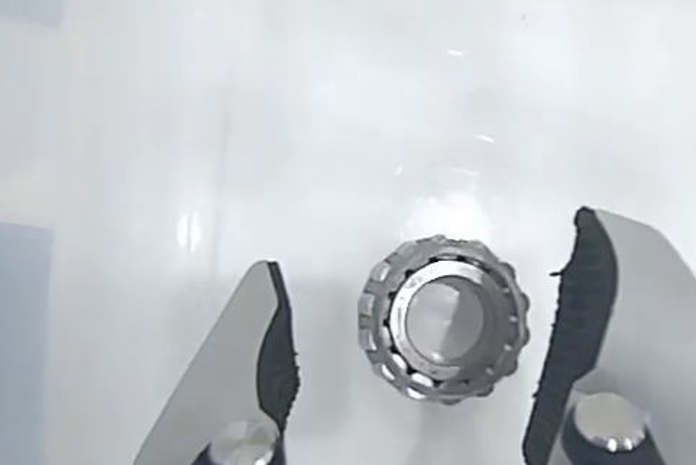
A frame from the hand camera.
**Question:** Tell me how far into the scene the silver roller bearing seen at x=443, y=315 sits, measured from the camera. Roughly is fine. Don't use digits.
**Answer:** six inches

